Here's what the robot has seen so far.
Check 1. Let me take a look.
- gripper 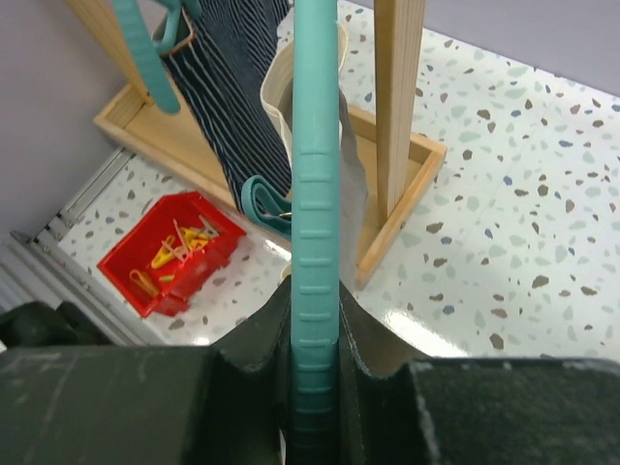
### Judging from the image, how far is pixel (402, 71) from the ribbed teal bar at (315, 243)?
25.8 centimeters

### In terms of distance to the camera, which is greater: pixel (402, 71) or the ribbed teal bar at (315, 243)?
Pixel (402, 71)

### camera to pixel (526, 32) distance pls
59.6 centimeters

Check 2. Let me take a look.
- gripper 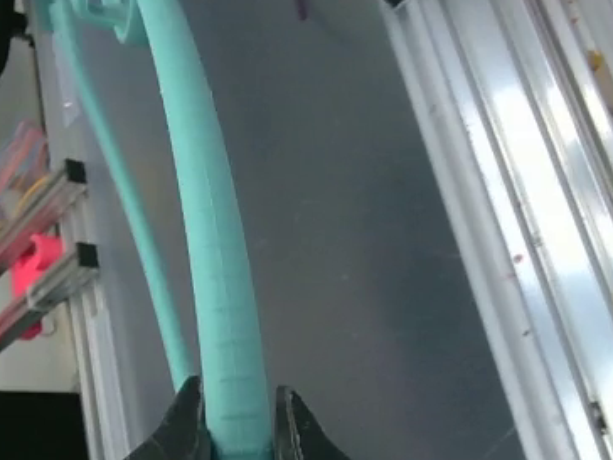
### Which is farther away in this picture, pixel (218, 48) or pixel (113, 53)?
Pixel (113, 53)

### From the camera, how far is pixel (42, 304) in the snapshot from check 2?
79.1 centimeters

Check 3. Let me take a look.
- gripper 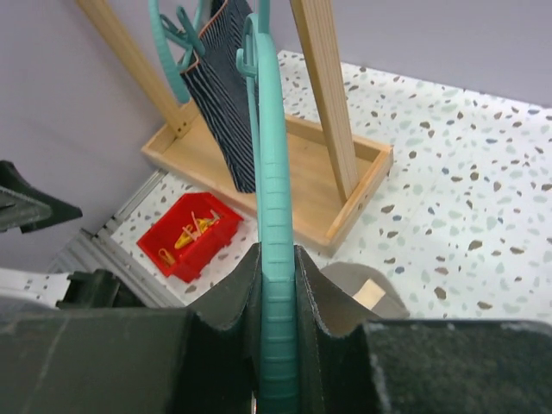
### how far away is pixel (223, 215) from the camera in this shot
69.0 centimeters

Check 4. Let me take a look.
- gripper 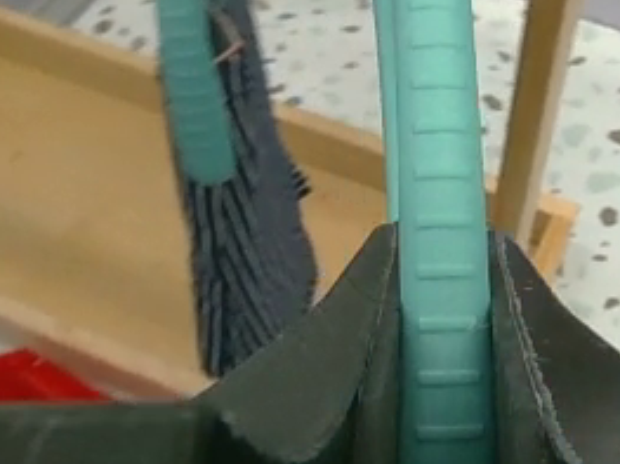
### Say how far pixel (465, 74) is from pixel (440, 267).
2.8 centimeters

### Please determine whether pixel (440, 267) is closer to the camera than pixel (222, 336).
Yes

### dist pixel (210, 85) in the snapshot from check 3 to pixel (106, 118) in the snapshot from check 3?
49.6 centimeters

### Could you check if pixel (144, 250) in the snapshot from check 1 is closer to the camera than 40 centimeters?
No

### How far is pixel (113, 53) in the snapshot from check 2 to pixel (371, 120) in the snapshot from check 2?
40.4 centimeters

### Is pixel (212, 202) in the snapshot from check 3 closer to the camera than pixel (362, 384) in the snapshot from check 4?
No

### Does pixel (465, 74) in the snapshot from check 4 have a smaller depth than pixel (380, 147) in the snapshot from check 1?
Yes

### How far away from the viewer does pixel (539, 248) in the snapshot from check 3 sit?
52.7 centimeters

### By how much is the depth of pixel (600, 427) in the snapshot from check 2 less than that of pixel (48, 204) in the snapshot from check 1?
35.1 centimeters

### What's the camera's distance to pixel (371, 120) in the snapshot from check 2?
48.7 centimeters

